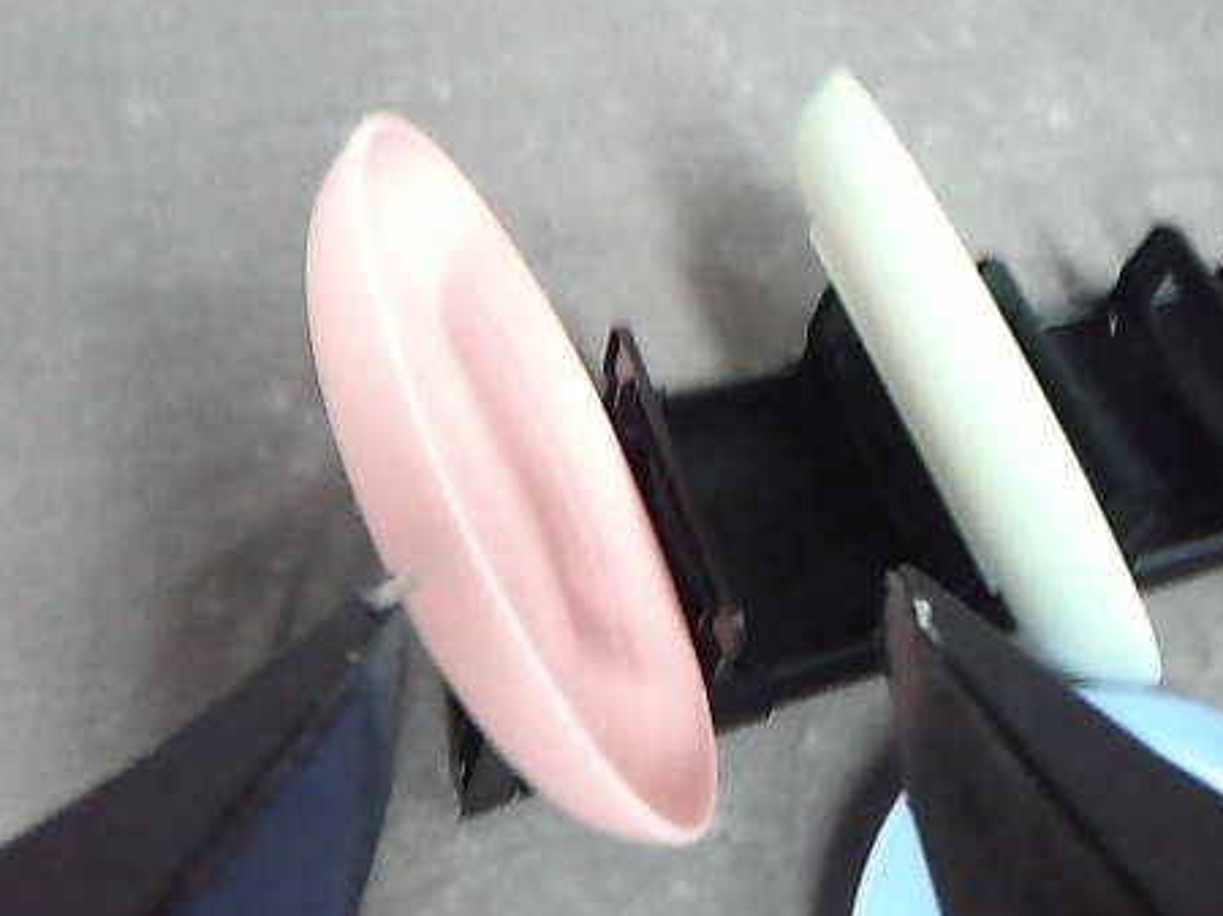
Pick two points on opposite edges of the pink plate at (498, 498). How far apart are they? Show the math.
Physical span ≈ 16.6 cm
Edge pixels: (350, 139), (638, 838)
Apparent span = √((638 − 350)² + (838 − 139)²) = 756 px
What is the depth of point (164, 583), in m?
0.392
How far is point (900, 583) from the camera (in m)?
0.121
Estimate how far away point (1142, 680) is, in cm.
32.1
